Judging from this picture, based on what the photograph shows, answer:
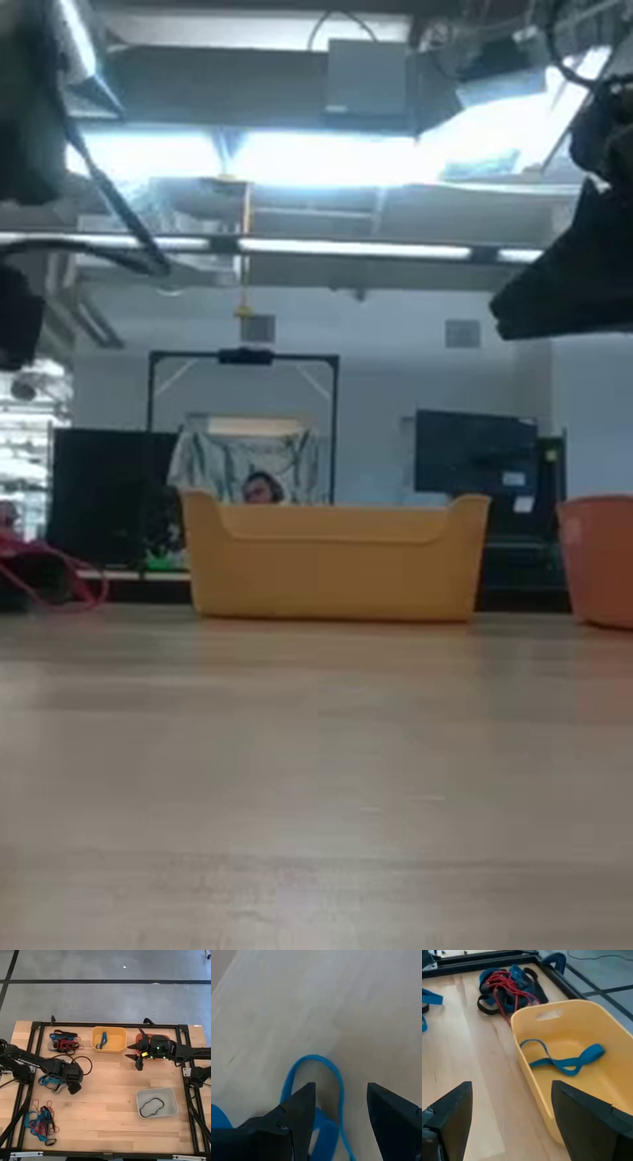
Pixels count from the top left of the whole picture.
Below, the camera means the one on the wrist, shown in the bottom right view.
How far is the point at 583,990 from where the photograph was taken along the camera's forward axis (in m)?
2.20

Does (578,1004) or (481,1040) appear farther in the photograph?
(481,1040)

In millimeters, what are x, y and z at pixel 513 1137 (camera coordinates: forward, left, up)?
(262, 19, -105)

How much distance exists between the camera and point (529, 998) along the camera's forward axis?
1.428 ft

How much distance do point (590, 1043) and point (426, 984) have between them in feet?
1.37

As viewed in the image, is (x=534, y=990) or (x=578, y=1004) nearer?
(x=578, y=1004)

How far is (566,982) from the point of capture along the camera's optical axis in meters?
0.51

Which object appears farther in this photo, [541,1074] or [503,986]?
[503,986]

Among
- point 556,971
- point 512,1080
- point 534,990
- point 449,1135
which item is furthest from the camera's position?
point 556,971

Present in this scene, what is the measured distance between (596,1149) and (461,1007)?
428mm

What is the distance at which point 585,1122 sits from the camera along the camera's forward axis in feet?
0.26

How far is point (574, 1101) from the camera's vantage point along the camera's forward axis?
8.5cm

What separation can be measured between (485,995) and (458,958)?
8.46 inches

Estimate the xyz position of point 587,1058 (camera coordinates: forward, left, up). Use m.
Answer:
(0.322, -0.085, -0.004)

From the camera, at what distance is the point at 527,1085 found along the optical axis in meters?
0.32

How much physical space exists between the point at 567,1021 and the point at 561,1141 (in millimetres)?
193

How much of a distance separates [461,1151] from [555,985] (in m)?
0.51

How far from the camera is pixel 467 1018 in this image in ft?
1.36

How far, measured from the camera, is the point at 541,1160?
9.79 inches

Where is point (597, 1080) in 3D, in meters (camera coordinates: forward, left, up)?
(0.338, -0.104, -0.038)

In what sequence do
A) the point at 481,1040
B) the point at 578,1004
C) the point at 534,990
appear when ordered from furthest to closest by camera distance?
the point at 534,990, the point at 481,1040, the point at 578,1004

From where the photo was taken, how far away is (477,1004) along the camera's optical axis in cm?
43.2

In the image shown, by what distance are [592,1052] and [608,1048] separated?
0.03 metres
